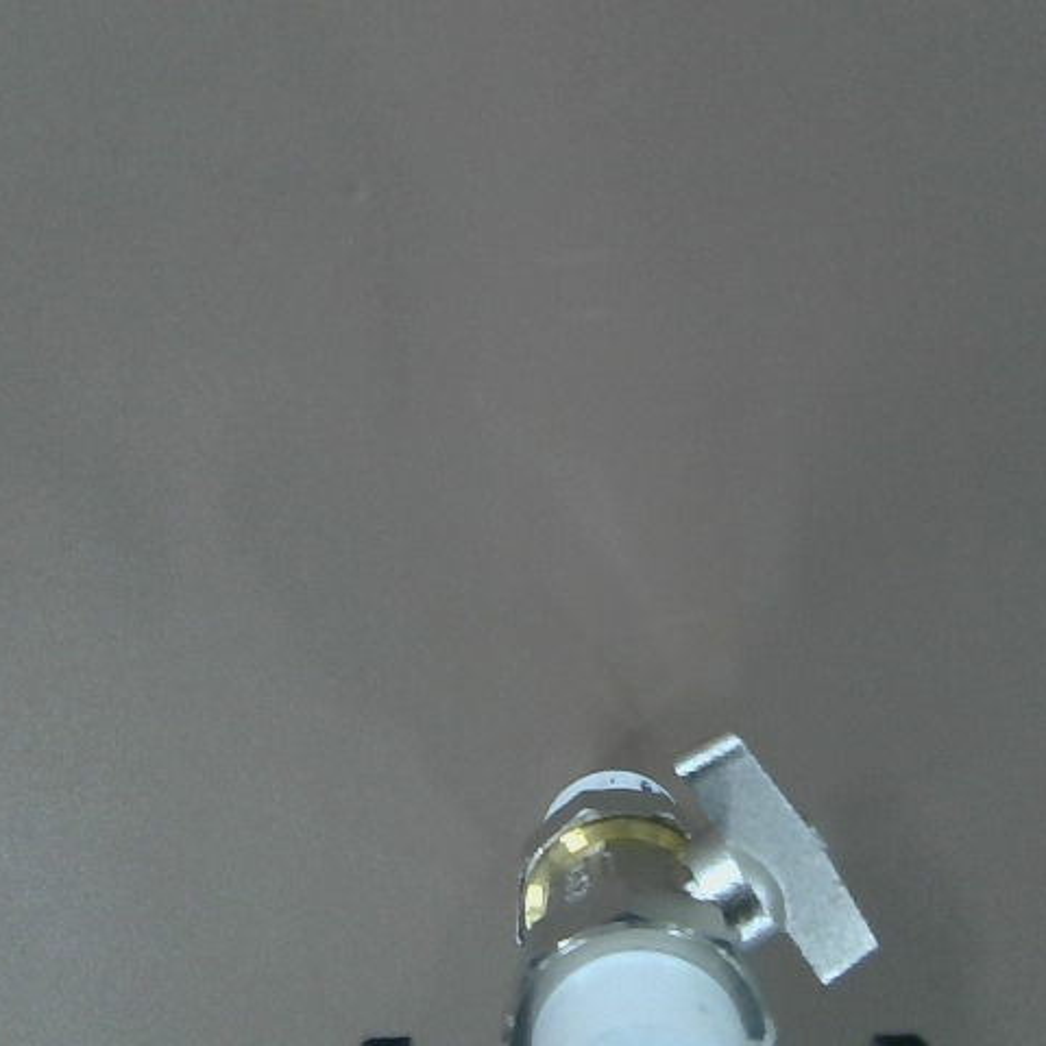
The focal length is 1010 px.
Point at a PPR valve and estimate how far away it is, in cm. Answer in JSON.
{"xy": [643, 914], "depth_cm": 16.5}
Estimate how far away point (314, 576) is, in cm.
22.5
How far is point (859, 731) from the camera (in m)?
0.230
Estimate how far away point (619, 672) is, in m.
0.228
